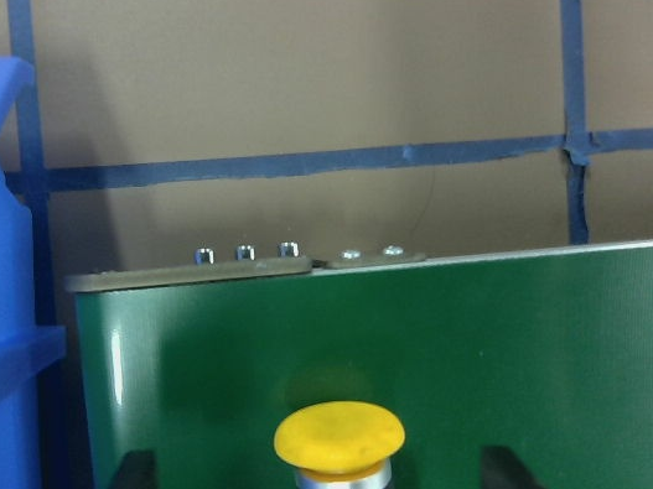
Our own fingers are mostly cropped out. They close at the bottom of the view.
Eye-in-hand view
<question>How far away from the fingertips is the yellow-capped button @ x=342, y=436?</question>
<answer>2.0 centimeters</answer>
